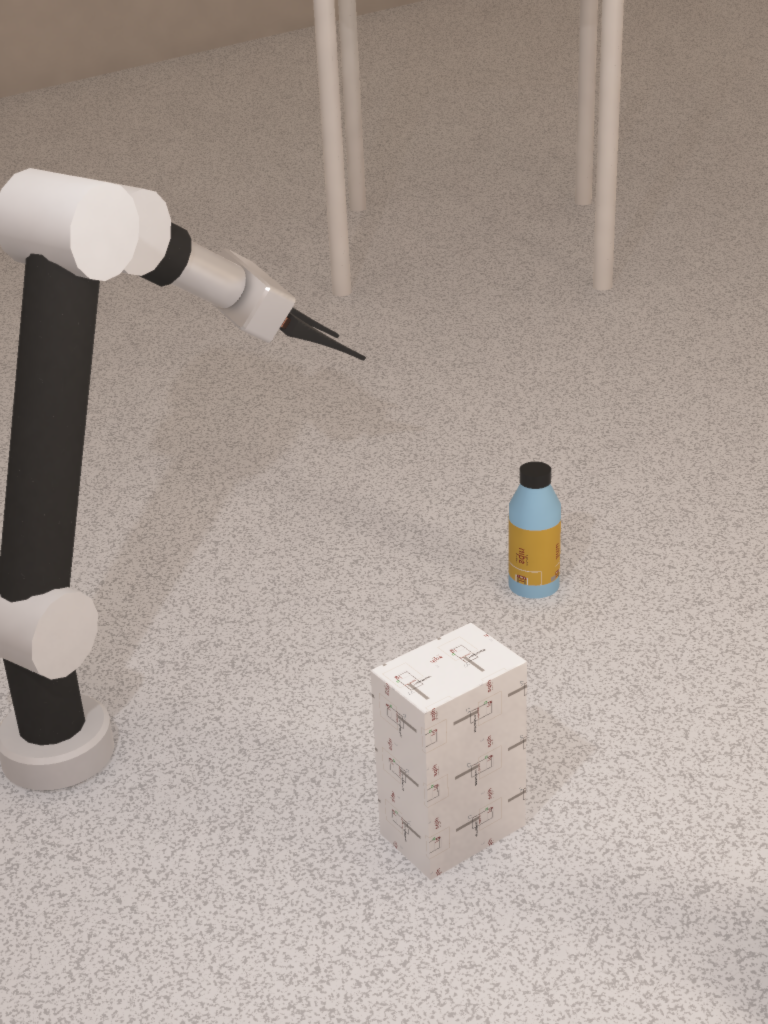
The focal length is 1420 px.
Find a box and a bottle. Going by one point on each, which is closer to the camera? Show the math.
Box: at (450, 748), depth ~ 101.5 cm
Bottle: at (534, 534), depth ~ 134.3 cm
Depths: 101.5 < 134.3
Answer: box
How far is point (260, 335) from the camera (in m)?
1.294
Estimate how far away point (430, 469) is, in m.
1.612
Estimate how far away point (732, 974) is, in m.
0.976
